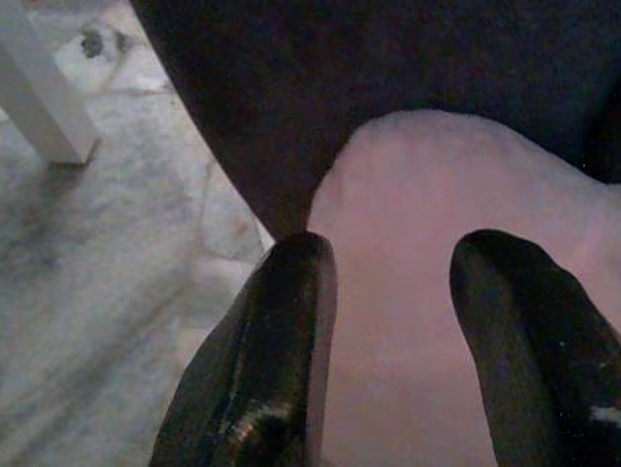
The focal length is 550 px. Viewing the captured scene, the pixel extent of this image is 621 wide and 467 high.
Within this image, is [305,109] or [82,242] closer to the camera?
[305,109]

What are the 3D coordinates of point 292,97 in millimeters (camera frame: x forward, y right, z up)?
(270, -8, 67)

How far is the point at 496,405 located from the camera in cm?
8.2

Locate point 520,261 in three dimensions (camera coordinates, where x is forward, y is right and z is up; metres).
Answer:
(0.081, 0.032, -0.004)

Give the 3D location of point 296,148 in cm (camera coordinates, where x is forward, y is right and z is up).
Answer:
(30.5, -0.7, 4.8)

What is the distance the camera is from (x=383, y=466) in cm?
29.4

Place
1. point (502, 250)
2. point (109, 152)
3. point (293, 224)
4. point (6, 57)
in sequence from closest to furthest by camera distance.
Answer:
point (502, 250) < point (293, 224) < point (6, 57) < point (109, 152)

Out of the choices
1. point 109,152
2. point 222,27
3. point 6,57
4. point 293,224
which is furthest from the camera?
point 109,152

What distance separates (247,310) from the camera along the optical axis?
7.2cm

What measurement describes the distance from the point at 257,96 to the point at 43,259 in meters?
0.458

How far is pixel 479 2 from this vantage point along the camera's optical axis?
20.5 centimetres

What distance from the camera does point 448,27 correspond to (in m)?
0.218

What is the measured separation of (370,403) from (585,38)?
0.194m

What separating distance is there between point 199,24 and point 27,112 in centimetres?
45.3

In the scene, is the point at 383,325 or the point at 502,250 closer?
the point at 502,250

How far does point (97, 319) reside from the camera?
58.9 cm

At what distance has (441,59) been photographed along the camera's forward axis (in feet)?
0.764

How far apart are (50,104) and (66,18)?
0.310m

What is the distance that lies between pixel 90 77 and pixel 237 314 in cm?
80.5

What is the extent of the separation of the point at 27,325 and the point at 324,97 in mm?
468

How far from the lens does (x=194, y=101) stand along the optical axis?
0.962 feet

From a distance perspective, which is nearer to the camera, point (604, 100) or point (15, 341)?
point (604, 100)

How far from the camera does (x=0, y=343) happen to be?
22.97 inches
